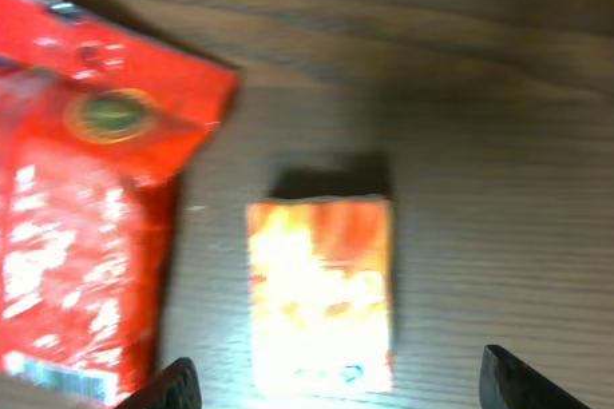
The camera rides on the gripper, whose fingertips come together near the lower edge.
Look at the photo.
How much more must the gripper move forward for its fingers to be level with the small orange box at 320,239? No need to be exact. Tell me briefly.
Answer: The small orange box at 320,239: 7 centimeters.
